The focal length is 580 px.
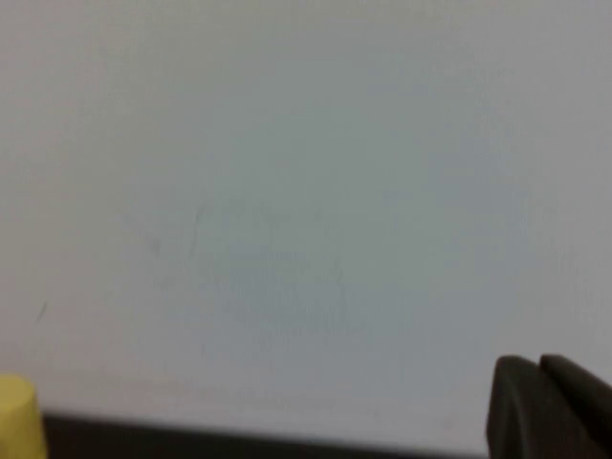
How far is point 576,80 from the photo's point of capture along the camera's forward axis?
1.447 ft

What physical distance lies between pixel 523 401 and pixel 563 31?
0.417 metres

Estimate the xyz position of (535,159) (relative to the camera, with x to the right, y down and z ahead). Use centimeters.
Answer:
(18.7, -6.1, 45.8)

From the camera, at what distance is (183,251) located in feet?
1.690

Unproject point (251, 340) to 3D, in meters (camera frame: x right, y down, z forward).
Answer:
(-0.043, 0.097, 0.532)

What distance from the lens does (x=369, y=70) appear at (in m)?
0.454

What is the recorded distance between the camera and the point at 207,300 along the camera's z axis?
1.725 ft

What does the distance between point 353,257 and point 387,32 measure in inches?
7.21

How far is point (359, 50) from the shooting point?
0.450 metres

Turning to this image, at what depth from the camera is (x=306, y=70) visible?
0.459 meters

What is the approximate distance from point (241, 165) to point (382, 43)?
0.149 meters

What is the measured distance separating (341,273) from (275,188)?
9.3cm

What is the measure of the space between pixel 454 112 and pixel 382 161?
0.066 meters

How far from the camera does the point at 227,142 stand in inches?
19.01

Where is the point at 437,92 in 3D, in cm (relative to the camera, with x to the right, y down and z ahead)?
(10.8, -11.2, 45.2)

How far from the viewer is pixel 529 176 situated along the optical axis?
18.17 inches

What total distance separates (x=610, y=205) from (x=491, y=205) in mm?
90

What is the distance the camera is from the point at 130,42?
0.470 meters
